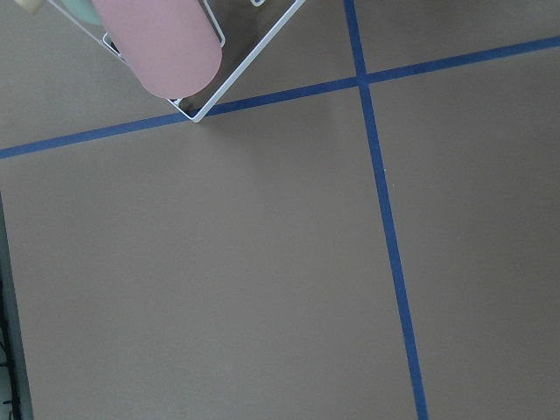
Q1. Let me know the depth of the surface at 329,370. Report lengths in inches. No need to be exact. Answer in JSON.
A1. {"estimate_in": 16}

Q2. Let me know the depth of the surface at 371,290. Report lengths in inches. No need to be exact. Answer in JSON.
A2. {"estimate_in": 15}

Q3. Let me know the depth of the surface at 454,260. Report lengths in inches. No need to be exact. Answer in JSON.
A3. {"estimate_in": 15}

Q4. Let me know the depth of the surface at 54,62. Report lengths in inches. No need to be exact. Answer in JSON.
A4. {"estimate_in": 17}

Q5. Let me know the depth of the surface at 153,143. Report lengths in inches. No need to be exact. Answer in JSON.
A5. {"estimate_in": 16}

